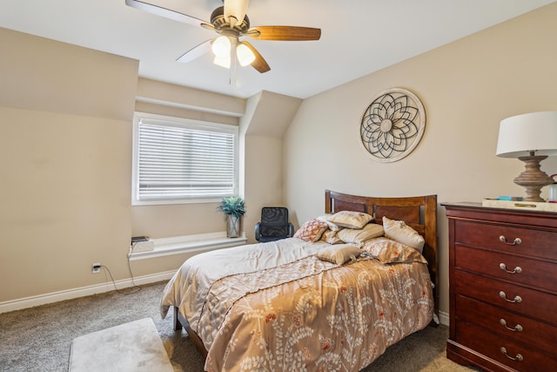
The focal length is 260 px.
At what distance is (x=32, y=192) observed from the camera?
2.85m

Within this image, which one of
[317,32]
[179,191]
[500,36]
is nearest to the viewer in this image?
[317,32]

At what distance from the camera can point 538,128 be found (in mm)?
1608

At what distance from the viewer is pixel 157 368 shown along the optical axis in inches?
74.4

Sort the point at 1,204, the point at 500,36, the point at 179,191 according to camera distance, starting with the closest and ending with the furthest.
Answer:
the point at 500,36, the point at 1,204, the point at 179,191

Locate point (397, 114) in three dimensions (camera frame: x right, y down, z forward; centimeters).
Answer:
(133, -80, 292)

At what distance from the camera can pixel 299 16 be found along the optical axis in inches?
83.3

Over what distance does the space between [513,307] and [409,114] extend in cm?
193

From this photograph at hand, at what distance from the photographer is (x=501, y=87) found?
7.22 feet

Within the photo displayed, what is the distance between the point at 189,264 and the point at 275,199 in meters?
2.59

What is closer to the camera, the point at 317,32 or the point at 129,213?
the point at 317,32

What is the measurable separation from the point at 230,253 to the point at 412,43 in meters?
2.67

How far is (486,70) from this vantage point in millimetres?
2293

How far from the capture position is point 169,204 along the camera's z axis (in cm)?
396

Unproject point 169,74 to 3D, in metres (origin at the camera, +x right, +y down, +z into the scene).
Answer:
(-1.39, -1.42, 3.31)

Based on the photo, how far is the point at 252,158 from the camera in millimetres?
4438

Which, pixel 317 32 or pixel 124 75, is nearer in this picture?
pixel 317 32

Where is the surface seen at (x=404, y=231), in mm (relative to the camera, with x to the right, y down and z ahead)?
(1221, 439, 2523)

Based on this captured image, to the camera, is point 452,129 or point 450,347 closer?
point 450,347

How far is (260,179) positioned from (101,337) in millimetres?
2940

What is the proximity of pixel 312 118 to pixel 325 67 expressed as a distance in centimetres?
107

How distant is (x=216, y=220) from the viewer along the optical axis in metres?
4.39

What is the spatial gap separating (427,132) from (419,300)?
1622 millimetres
